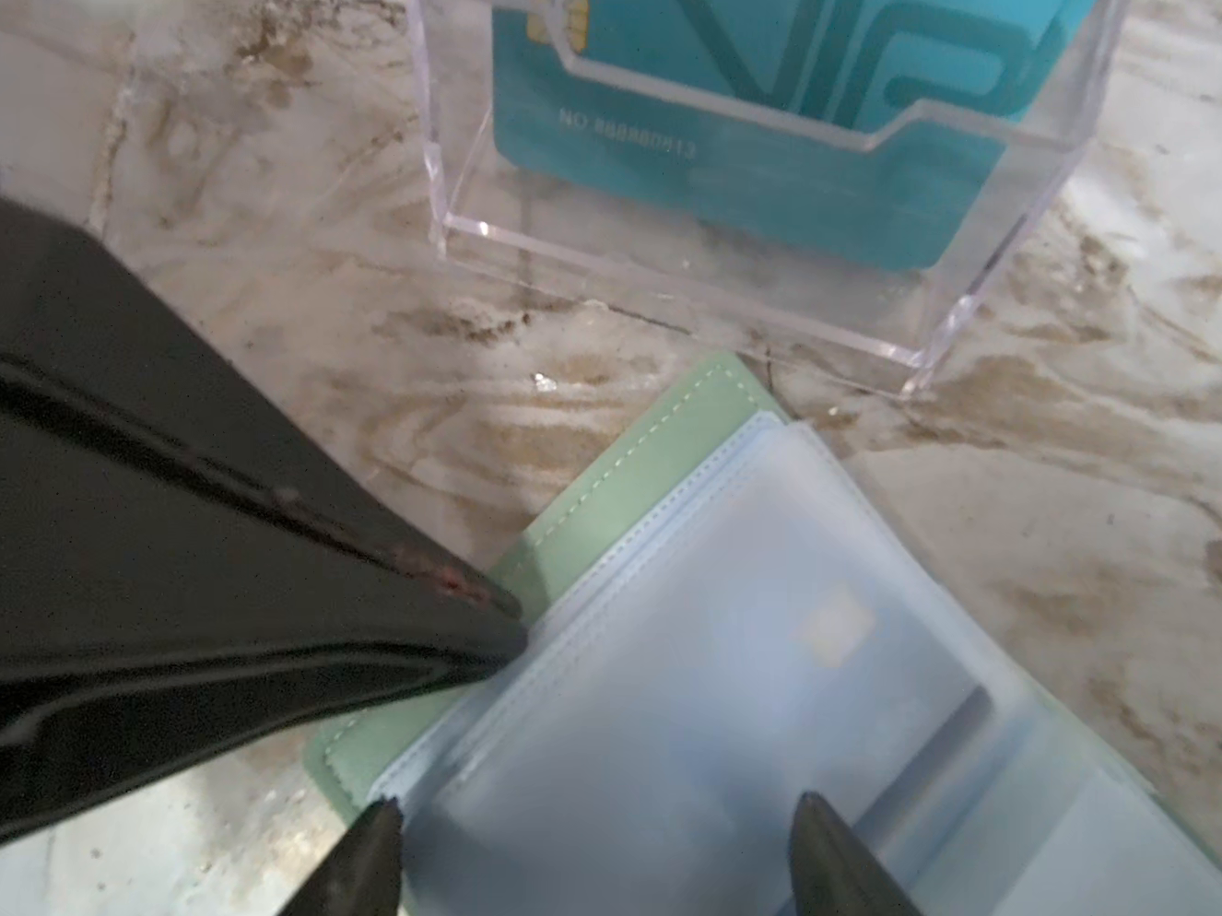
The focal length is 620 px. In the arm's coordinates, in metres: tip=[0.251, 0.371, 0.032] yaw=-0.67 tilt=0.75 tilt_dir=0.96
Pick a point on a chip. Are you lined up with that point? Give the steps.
Chip: at (837, 628)
Where the gripper would land, going straight down: (592, 821)
Error right in the picture ≈ 0.042 m
Error up in the picture ≈ 0.028 m
Picture right, in the arm's axes = (cos(yaw), sin(yaw)) = (cos(-0.67), sin(-0.67)) = (0.784, -0.621)
Picture up, in the arm's axes = (-sin(yaw), cos(yaw)) = (0.621, 0.784)
Move = error right * picture right + error up * picture up = 0.042 * (0.784, -0.621) + 0.028 * (0.621, 0.784) = (0.050, -0.004) m
New position = tip + move = (0.251, 0.371) + (0.050, -0.004) = (0.301, 0.367) m
Distance to move = sqrt(0.050^2 + (-0.004)^2) = 0.050 m
Lined up (within 0.02 m)? 0.050 >= 0.02, so no
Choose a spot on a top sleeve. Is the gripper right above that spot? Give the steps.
Top sleeve: at (681, 743)
Where the gripper would land, going straight down: (592, 821)
Error right in the picture ≈ 0.015 m
Error up in the picture ≈ 0.010 m
Picture right, in the arm's axes = (cos(yaw), sin(yaw)) = (cos(-0.67), sin(-0.67)) = (0.784, -0.621)
Picture up, in the arm's axes = (-sin(yaw), cos(yaw)) = (0.621, 0.784)
Move = error right * picture right + error up * picture up = 0.015 * (0.784, -0.621) + 0.010 * (0.621, 0.784) = (0.018, -0.001) m
New position = tip + move = (0.251, 0.371) + (0.018, -0.001) = (0.269, 0.370) m
Distance to move = sqrt(0.018^2 + (-0.001)^2) = 0.018 m
Lined up (within 0.02 m)? 0.018 < 0.02, so yes
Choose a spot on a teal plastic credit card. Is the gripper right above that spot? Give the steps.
Teal plastic credit card: at (780, 54)
Where the gripper would land, going straight down: (592, 821)
Error right in the picture ≈ 0.034 m
Error up in the picture ≈ 0.112 m
Picture right, in the arm's axes = (cos(yaw), sin(yaw)) = (cos(-0.67), sin(-0.67)) = (0.784, -0.621)
Picture up, in the arm's axes = (-sin(yaw), cos(yaw)) = (0.621, 0.784)
Move = error right * picture right + error up * picture up = 0.034 * (0.784, -0.621) + 0.112 * (0.621, 0.784) = (0.096, 0.067) m
New position = tip + move = (0.251, 0.371) + (0.096, 0.067) = (0.347, 0.438) m
Distance to move = sqrt(0.096^2 + 0.067^2) = 0.117 m
Lined up (within 0.02 m)? 0.117 >= 0.02, so no
